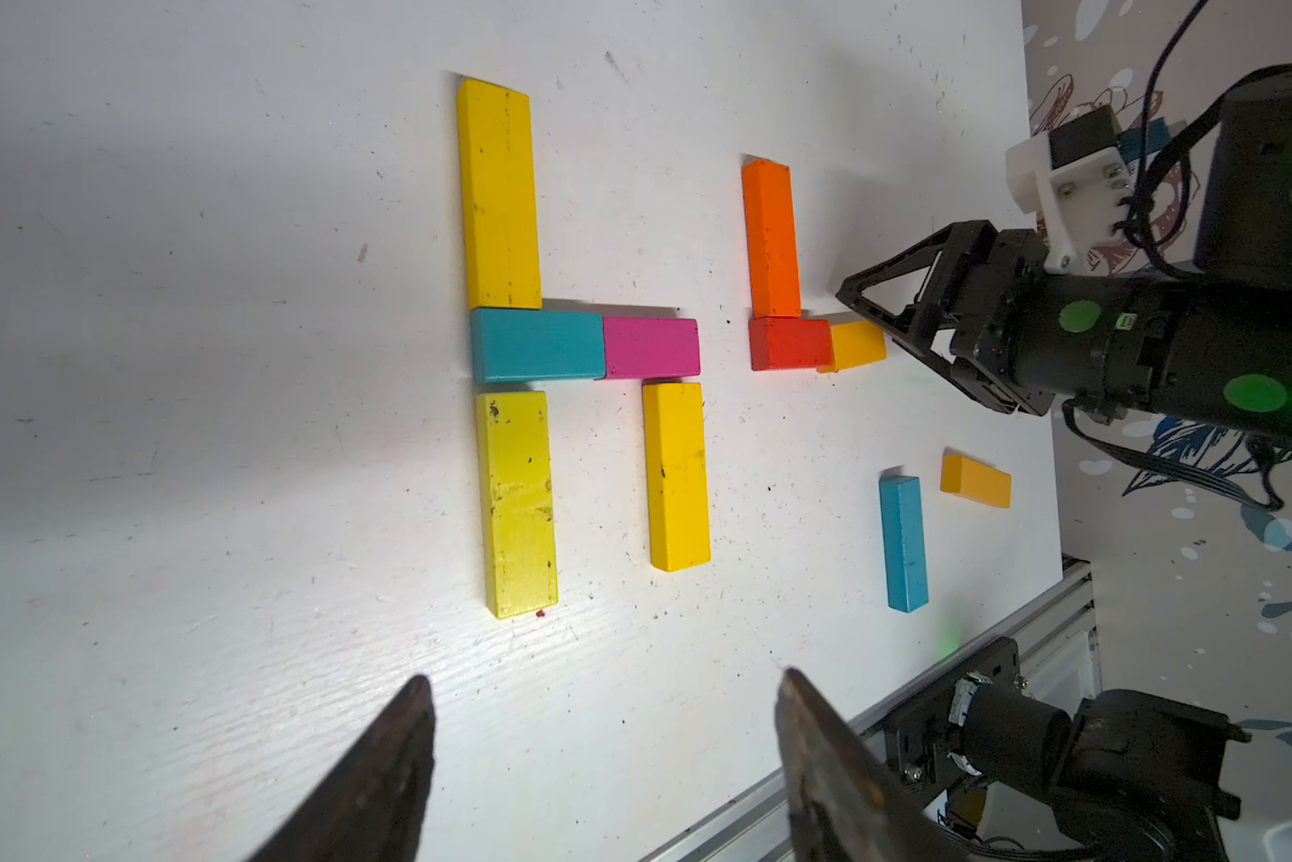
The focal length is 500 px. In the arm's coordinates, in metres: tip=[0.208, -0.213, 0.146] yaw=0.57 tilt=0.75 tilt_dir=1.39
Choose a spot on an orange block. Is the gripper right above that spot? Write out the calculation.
Orange block: pixel (763, 176)
Spot straight below the gripper: (431, 559)
Error right in the image ~ 0.187 m
Error up in the image ~ 0.194 m
Image right, in the arm's axes = (cos(yaw), sin(yaw)) = (cos(0.57), sin(0.57)) = (0.842, 0.540)
Image up, in the arm's axes = (-sin(yaw), cos(yaw)) = (-0.540, 0.842)
Move = error right * image right + error up * image up = 0.187 * (0.842, 0.540) + 0.194 * (-0.540, 0.842) = (0.053, 0.264) m
New position = tip + move = (0.208, -0.213) + (0.053, 0.264) = (0.261, 0.051) m
Length of the move = sqrt(0.053**2 + 0.264**2) = 0.269 m
Lined up (within 0.02 m)? 0.269 >= 0.02, so no
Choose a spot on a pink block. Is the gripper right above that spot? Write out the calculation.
Pink block: pixel (650, 347)
Spot straight below the gripper: (431, 559)
Error right in the image ~ 0.101 m
Error up in the image ~ 0.089 m
Image right, in the arm's axes = (cos(yaw), sin(yaw)) = (cos(0.57), sin(0.57)) = (0.842, 0.540)
Image up, in the arm's axes = (-sin(yaw), cos(yaw)) = (-0.540, 0.842)
Move = error right * image right + error up * image up = 0.101 * (0.842, 0.540) + 0.089 * (-0.540, 0.842) = (0.037, 0.129) m
New position = tip + move = (0.208, -0.213) + (0.037, 0.129) = (0.245, -0.084) m
Length of the move = sqrt(0.037**2 + 0.129**2) = 0.134 m
Lined up (within 0.02 m)? 0.134 >= 0.02, so no
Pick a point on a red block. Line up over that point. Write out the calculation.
Red block: pixel (789, 343)
Spot straight below the gripper: (431, 559)
Error right in the image ~ 0.205 m
Error up in the image ~ 0.100 m
Image right, in the arm's axes = (cos(yaw), sin(yaw)) = (cos(0.57), sin(0.57)) = (0.842, 0.540)
Image up, in the arm's axes = (-sin(yaw), cos(yaw)) = (-0.540, 0.842)
Move = error right * image right + error up * image up = 0.205 * (0.842, 0.540) + 0.100 * (-0.540, 0.842) = (0.119, 0.195) m
New position = tip + move = (0.208, -0.213) + (0.119, 0.195) = (0.327, -0.018) m
Length of the move = sqrt(0.119**2 + 0.195**2) = 0.228 m
Already lined up (within 0.02 m)? 0.228 >= 0.02, so no
